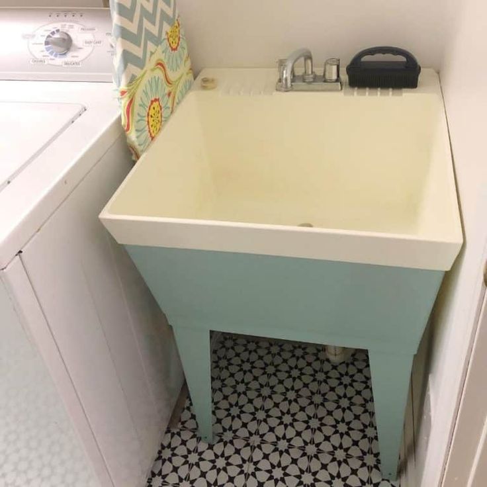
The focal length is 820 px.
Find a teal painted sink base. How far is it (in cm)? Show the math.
Location: (296, 317)
Edge pixels: (145, 280), (417, 343)
Size in the image = sqrt((417 - 145)^2 + (343 - 280)^2) = 279 px
True size ≈ 51.9 cm
Distance from the camera = focal length * true size / size in the image = 820 * 51.9 / 279 = 152.5 cm
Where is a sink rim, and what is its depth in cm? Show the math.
Location: (288, 235)
Edge pixels: (102, 211), (460, 245)
Size in the image = sqrt((460 - 102)^2 + (245 - 211)^2) = 360 px
True size ≈ 60.4 cm
Distance from the camera = focal length * true size / size in the image = 820 * 60.4 / 360 = 137.6 cm
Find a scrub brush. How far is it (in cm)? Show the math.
Location: (384, 69)
Edge pixels: (347, 70), (420, 69)
Size in the image = sqrt((420 - 347)^2 + (70 - 69)^2) = 73 px
True size ≈ 15.1 cm
Distance from the camera = focal length * true size / size in the image = 820 * 15.1 / 73 = 169.6 cm
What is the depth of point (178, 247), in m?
1.45
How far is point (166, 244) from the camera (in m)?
1.45
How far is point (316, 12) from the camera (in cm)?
172.9
